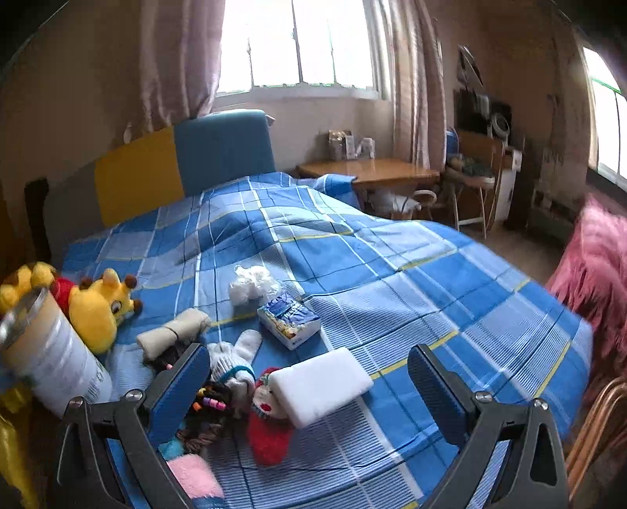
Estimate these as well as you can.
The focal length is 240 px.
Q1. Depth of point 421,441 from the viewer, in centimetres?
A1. approximately 16.8 cm

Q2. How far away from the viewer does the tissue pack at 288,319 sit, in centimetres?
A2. approximately 29.7 cm

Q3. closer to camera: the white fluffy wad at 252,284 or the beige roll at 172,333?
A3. the beige roll

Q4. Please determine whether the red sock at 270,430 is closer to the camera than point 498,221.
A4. yep

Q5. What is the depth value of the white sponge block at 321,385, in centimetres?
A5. approximately 20.3 cm

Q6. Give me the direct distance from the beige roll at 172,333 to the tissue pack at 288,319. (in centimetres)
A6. approximately 14.4 cm

